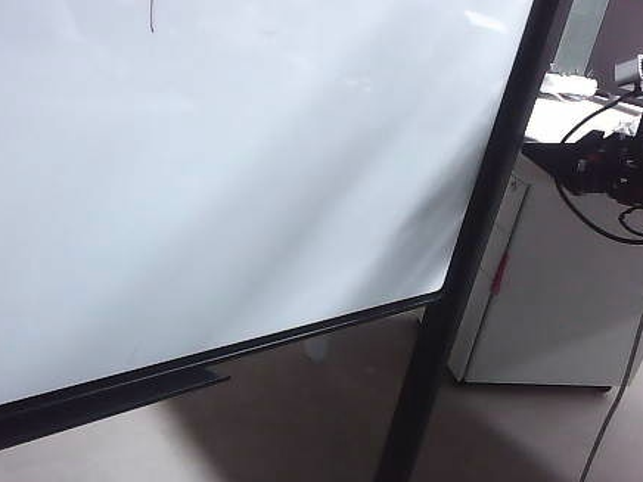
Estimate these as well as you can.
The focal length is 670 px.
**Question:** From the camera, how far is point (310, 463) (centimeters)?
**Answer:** 142.6 cm

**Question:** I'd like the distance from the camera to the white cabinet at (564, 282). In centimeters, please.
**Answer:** 171.2 cm

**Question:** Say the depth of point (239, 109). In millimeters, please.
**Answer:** 464 mm

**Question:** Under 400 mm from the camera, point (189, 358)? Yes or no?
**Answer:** no

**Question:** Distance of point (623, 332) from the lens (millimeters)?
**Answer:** 1833 mm

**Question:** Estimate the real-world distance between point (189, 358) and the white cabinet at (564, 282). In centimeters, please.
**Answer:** 138.8 cm

